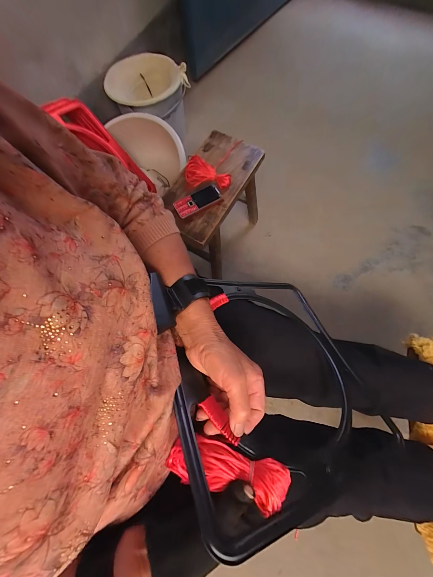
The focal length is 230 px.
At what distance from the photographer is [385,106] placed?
125.8cm

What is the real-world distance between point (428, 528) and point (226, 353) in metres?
0.533

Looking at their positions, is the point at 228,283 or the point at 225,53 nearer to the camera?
the point at 228,283

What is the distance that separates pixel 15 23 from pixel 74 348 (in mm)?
1275

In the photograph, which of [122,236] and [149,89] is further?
[149,89]

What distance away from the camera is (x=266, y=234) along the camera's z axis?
40.58 inches

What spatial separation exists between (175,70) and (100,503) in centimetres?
139.4

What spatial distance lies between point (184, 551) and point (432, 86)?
193.2cm

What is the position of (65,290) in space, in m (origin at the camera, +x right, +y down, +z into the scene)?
(-0.116, 0.001, 0.179)

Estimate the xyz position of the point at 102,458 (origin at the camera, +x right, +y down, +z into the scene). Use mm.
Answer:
(-94, 140, 192)

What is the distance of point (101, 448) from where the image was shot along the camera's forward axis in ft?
0.631

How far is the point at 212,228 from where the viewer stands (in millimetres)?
639

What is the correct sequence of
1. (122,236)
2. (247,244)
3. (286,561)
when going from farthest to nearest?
(247,244), (286,561), (122,236)

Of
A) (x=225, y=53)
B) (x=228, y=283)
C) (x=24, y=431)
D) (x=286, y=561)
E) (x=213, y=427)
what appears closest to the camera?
(x=24, y=431)

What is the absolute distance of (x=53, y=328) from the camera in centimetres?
16.7

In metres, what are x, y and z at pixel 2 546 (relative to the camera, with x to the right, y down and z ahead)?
(-0.129, 0.156, 0.141)

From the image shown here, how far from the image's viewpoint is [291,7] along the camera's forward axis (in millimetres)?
1760

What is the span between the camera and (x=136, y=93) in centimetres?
111.5

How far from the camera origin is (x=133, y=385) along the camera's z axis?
21.4 cm

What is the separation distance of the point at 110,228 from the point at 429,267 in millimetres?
1146

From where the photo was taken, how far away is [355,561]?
2.083 feet

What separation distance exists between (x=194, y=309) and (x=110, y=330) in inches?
4.39

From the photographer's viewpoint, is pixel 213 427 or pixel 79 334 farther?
pixel 213 427
